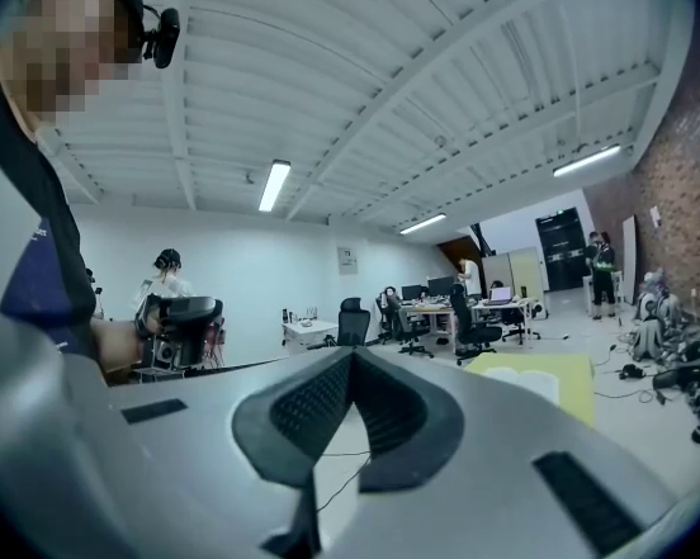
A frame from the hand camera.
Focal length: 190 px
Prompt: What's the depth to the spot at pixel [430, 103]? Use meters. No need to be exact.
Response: 1.39 m.

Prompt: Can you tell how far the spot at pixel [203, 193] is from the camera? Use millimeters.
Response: 2597 mm.

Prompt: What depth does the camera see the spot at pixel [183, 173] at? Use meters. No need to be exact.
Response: 1.78 m.

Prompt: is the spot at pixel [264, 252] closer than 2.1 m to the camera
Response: Nope.

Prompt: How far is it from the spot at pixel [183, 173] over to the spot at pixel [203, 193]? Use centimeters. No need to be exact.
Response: 89 cm.

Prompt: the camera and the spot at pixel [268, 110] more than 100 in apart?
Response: Nope.

